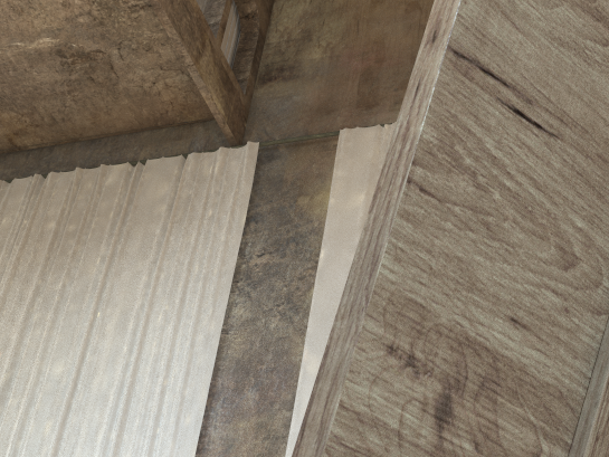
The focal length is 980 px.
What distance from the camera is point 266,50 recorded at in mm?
12869

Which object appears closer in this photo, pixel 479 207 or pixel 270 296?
pixel 479 207

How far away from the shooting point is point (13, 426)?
1011cm

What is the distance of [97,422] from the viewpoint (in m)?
9.77

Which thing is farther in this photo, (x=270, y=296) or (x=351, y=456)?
(x=270, y=296)

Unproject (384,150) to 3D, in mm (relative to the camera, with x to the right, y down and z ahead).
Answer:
(869, -830, 10824)

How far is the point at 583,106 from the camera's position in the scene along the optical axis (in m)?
0.56

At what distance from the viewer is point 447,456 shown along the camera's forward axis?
1.48 ft

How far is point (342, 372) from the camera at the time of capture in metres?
0.43

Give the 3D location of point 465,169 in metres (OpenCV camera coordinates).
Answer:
(0.08, -0.03, 0.49)

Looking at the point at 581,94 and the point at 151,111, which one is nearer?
the point at 581,94

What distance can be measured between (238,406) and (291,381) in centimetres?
57

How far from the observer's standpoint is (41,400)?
10158 mm

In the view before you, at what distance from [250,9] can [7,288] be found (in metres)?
4.67

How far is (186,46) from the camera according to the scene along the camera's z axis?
10767mm

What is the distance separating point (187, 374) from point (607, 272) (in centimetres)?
943

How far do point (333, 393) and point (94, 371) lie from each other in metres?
10.1

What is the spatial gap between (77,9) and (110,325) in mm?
3563

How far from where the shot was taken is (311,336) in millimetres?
9535

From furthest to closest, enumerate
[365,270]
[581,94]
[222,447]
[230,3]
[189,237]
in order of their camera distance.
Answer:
[230,3]
[189,237]
[222,447]
[581,94]
[365,270]

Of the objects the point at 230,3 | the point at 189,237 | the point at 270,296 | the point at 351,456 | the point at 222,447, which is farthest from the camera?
the point at 230,3

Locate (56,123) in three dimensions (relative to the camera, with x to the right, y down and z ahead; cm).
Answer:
(-318, -133, 1282)
